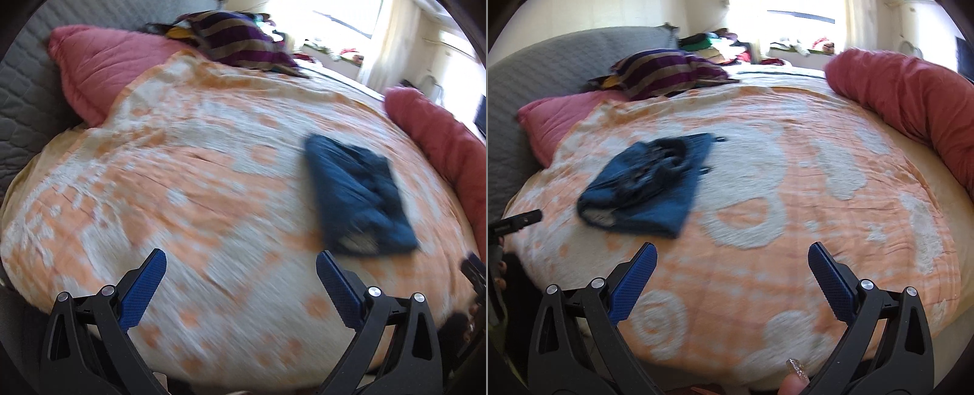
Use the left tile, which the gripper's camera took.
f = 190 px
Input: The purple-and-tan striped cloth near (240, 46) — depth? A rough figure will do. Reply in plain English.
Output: The purple-and-tan striped cloth near (240, 46) appears at a camera distance of 478 millimeters.
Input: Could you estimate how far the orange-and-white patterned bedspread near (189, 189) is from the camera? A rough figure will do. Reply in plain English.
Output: The camera is separated from the orange-and-white patterned bedspread near (189, 189) by 207 millimeters.
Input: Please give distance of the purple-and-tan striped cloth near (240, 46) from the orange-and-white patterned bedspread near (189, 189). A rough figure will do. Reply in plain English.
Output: The distance separating the purple-and-tan striped cloth near (240, 46) and the orange-and-white patterned bedspread near (189, 189) is roughly 588 millimeters.
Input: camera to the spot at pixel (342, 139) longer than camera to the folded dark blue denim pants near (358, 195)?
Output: yes
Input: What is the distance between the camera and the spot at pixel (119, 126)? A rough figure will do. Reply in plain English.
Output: The distance from the camera to the spot at pixel (119, 126) is 244 millimeters.
